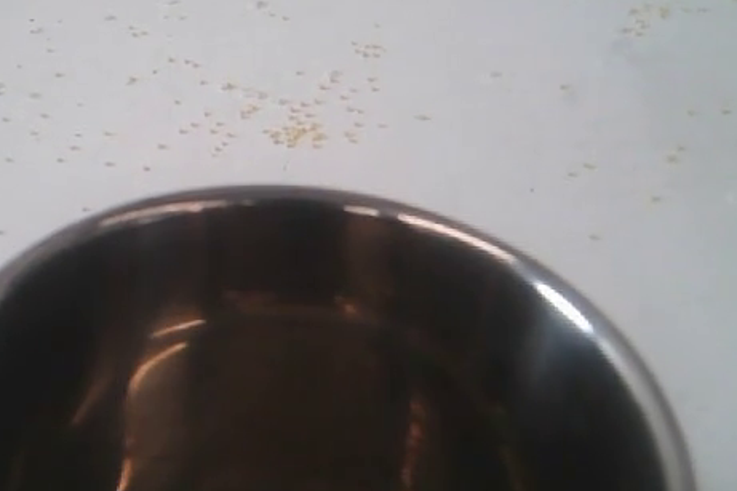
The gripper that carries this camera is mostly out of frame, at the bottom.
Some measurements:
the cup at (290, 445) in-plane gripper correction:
4 mm to the right; 2 mm up
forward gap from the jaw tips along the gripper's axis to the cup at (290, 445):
6 mm
